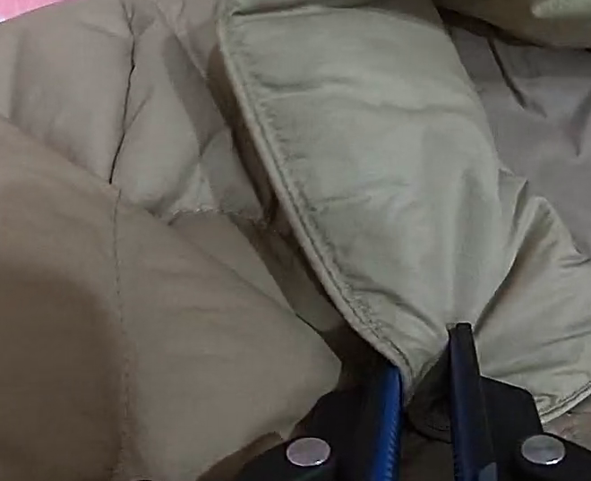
If you measured straight from the spot at pixel (353, 353) to the spot at pixel (340, 98) with a ruler, what would you get? In cm, please. No need to be exact. Just the number.
5
Distance from the spot at pixel (529, 86) to the spot at pixel (153, 33)? In cm, please. No need to be exact. Just the number.
11
hey which is further back, the spot at pixel (178, 281) or the spot at pixel (153, 33)
spot at pixel (153, 33)
Order the spot at pixel (587, 184) and the spot at pixel (353, 353) by distance to the camera: which is closest?
spot at pixel (353, 353)
Compute the depth of the spot at pixel (340, 98) in camera coordinates. In cm, please. No need to be exact. Just the number.
11
Work out how far the spot at pixel (529, 86) is from the camera's viewpoint. In cm, please. No need to be exact. Just the number.
15
Checking: how far is the spot at pixel (537, 106) from my camera right now? In cm, please. No need to be exact. Just the number.
15
